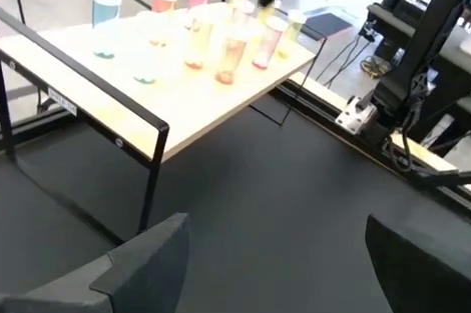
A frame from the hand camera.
Operator: What left/right and up/down correction puts the blue bottle dead ahead of the jaws?
A: 14.6 centimetres to the right; 8.9 centimetres down
B: 14.6 centimetres to the left; 8.9 centimetres up
C: 14.6 centimetres to the right; 8.9 centimetres up
D: 14.6 centimetres to the left; 8.9 centimetres down
Robot: B
Operator: Wrist camera view: which way, up or down, to aim the gripper at the white cap located at [297, 16]?
A: up
B: down
Robot: A
Operator: Right or left: which way to slide the gripper toward the white cap located at [297, 16]?
A: left
B: right
Robot: B
Operator: Along the tool's pointing axis, how far past the tip is the white cap located at [297, 16]?
A: 42.7 centimetres
B: 23.2 centimetres
Robot: A
